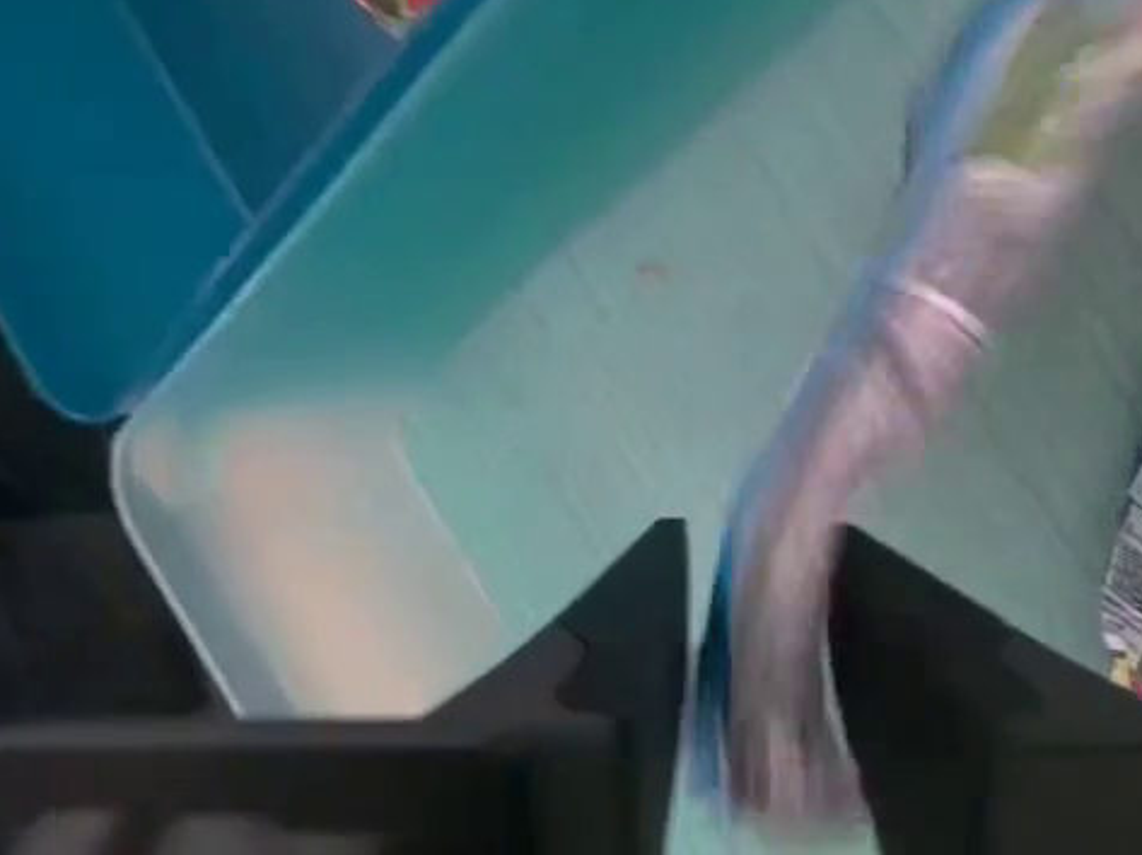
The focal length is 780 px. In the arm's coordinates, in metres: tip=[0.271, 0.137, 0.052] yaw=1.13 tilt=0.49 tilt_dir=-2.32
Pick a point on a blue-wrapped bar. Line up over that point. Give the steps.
Blue-wrapped bar: pixel (887, 421)
Where the gripper would land: (765, 547)
Offset right in the image ≈ 0.017 m
Offset up in the image ≈ 0.022 m
Image right, in the arm's axes = (cos(yaw), sin(yaw)) = (cos(1.13), sin(1.13)) = (0.427, 0.904)
Image up, in the arm's axes = (-sin(yaw), cos(yaw)) = (-0.904, 0.427)
Move = offset right × image right + offset up × image up = 0.017 × (0.427, 0.904) + 0.022 × (-0.904, 0.427) = (-0.013, 0.025) m
Target = tip + move = (0.271, 0.137) + (-0.013, 0.025) = (0.258, 0.162) m
Length of the move = √((-0.013)² + 0.025²) = 0.028 m
Lined up to begin with (within 0.02 m)? 0.028 ≥ 0.02, so no
